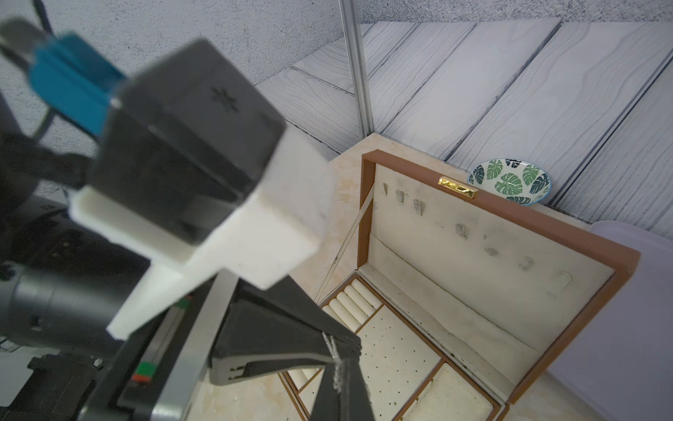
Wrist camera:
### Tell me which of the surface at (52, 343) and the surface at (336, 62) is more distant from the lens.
The surface at (336, 62).

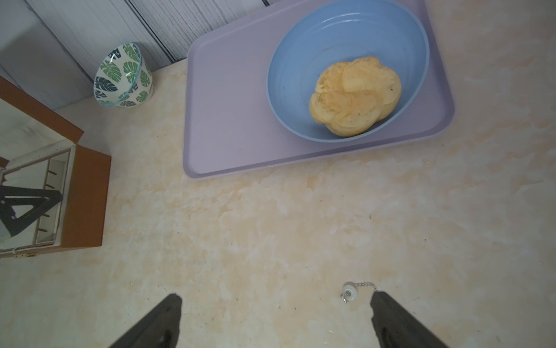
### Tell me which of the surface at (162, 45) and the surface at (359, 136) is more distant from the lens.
The surface at (162, 45).

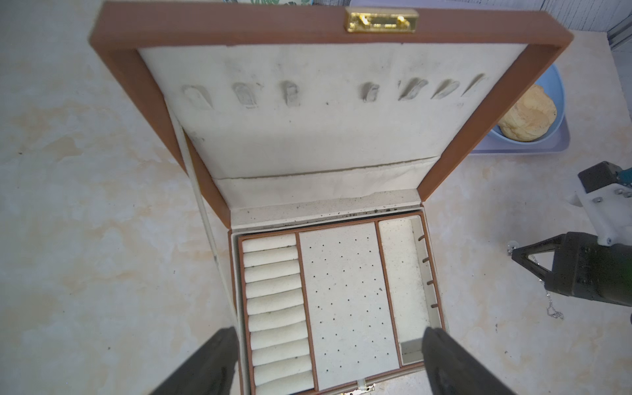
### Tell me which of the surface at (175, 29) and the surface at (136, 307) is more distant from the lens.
The surface at (136, 307).

